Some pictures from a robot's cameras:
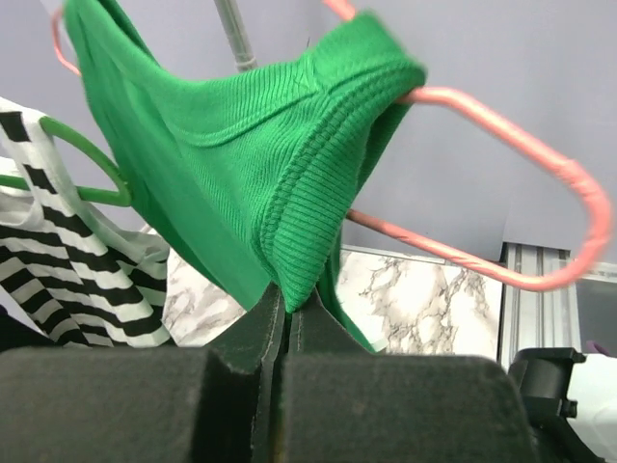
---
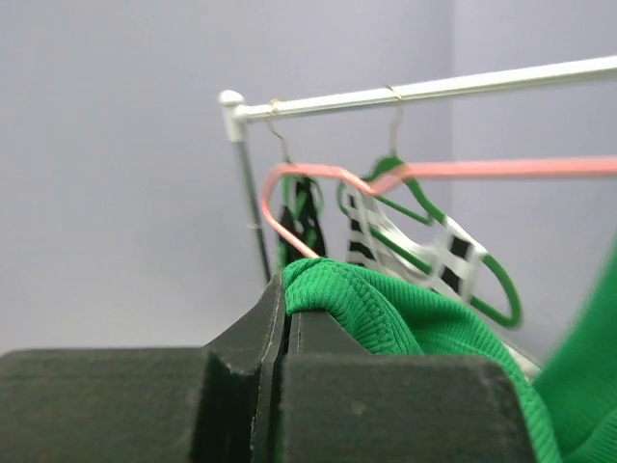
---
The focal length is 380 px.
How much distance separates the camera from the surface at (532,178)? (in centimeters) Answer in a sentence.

I'd estimate 70.0 cm.

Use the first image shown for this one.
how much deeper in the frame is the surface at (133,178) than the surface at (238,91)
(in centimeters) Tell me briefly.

Approximately 12.7 cm.

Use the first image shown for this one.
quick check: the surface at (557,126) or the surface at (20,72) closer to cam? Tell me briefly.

The surface at (557,126), I think.

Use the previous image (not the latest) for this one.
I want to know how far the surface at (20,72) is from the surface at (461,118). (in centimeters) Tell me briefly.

Estimated: 68.9 cm.

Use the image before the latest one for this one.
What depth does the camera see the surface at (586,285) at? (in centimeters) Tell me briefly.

53.9 cm or so.

